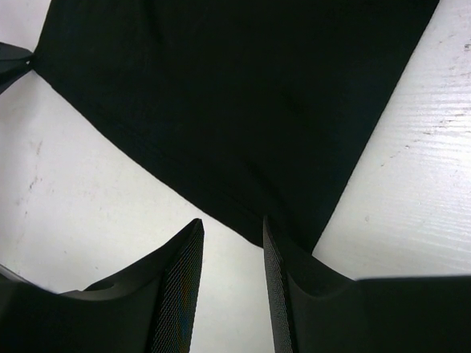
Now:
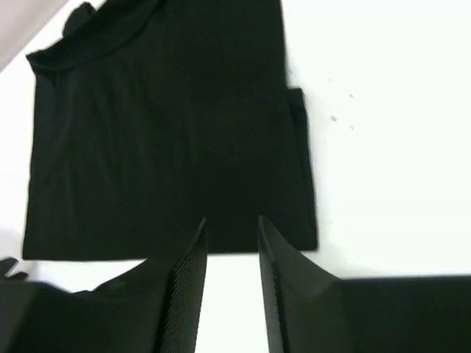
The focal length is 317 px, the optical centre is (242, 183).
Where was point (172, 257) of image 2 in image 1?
on the gripper
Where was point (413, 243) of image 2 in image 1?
out of view
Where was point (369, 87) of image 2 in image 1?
out of view
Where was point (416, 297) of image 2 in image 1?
on the gripper
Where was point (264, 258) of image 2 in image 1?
on the gripper
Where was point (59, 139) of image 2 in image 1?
out of view
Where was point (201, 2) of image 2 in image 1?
out of view
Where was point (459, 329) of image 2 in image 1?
on the gripper
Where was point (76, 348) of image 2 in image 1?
on the gripper
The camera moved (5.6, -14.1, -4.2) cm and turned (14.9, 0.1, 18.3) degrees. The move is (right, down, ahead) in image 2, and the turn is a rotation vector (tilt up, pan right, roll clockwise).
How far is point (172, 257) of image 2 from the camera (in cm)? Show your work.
In image 1: it moves with the camera, so can't triangulate
Depth ≈ 9.7 cm
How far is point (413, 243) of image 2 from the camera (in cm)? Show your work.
In image 1: out of view, so can't triangulate
Depth ≈ 19.1 cm
